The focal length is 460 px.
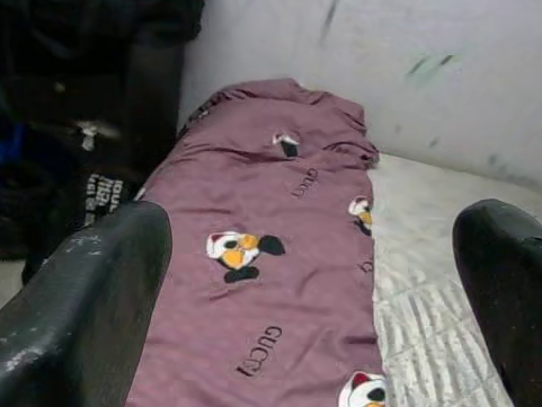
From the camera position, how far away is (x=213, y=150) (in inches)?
41.44

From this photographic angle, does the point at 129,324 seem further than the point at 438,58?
No

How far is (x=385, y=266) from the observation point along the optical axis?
84.6 centimetres

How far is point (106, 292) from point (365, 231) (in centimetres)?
87.8

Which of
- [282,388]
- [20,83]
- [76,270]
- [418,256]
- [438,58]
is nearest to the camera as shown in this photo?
[76,270]

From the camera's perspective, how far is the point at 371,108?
4.420ft

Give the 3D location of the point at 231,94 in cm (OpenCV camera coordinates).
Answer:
(-11.1, -31.1, 130.4)

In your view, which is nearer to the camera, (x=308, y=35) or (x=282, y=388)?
(x=282, y=388)

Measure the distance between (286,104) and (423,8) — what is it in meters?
0.449

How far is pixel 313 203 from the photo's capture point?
955 millimetres

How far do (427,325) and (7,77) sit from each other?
3.507ft

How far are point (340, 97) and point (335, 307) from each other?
0.800 meters

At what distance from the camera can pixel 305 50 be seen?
130.4cm

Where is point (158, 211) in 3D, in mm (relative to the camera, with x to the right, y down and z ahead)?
(-24, 2, 98)

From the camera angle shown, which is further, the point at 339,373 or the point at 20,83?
the point at 20,83

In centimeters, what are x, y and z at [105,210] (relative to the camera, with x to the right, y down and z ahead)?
(-40.3, 1.7, 112.7)

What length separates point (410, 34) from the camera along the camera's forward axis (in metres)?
1.247

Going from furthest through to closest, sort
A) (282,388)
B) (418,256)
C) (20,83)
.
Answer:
(20,83)
(418,256)
(282,388)

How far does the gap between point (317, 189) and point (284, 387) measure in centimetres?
53.1

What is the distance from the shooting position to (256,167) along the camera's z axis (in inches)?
40.96

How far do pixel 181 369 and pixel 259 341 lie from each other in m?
0.110

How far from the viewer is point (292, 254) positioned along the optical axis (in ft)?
2.596

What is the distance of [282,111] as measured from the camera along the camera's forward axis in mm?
1227
